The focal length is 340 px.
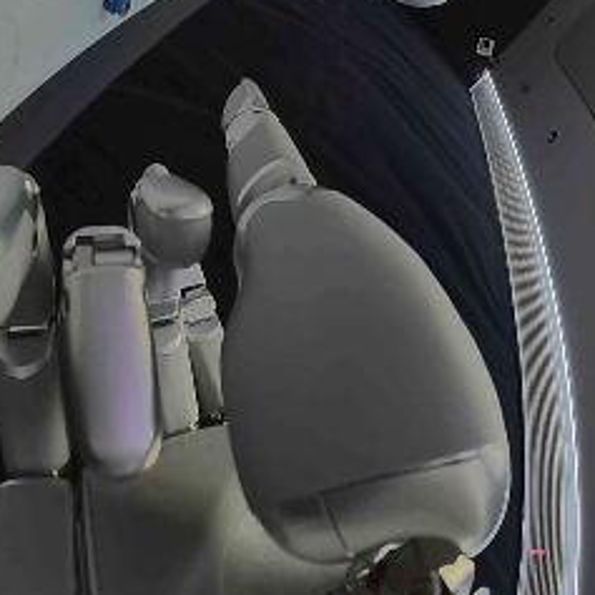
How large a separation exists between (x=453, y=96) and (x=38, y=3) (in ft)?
8.61

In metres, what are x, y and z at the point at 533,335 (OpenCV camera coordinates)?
(1.026, 0.165, 1.310)

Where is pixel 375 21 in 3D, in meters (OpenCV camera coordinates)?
(0.522, -1.333, 1.781)

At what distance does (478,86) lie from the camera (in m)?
2.61

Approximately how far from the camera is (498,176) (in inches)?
79.23

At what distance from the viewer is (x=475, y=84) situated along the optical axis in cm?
264.9

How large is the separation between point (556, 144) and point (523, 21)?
4.439 ft

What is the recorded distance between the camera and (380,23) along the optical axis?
5.943 ft

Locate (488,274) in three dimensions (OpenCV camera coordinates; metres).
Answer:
(0.823, -0.052, 1.357)

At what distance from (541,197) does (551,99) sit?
2.309ft

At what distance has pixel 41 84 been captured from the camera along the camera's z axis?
0.20 m

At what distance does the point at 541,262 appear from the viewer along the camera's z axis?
60.31 inches

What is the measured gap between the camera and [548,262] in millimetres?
1524

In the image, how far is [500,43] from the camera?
2427 mm

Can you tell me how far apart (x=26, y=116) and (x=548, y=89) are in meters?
2.84

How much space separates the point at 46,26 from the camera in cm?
17.0
